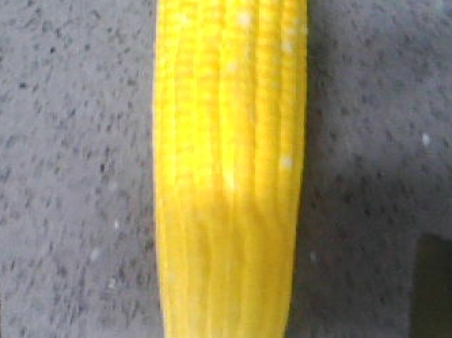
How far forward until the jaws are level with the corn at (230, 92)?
About 9.6 centimetres.

